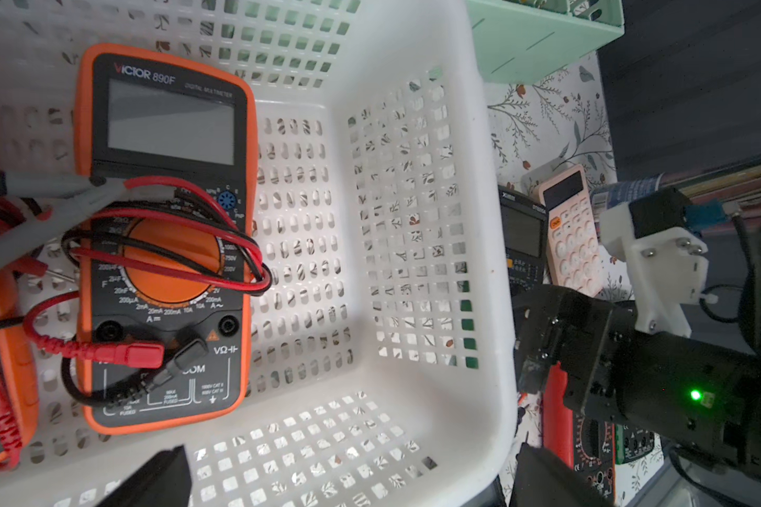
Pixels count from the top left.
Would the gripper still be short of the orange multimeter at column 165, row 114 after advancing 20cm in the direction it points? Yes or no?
no

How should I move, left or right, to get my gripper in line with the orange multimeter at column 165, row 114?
left

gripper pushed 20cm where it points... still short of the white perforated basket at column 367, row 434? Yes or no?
no

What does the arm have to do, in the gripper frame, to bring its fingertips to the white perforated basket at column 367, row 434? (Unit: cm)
right: 1.2cm; down: 8.8cm; forward: 8.2cm

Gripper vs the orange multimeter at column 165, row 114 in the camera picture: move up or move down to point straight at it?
up

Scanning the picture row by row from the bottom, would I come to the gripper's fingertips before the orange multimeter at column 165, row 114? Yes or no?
yes

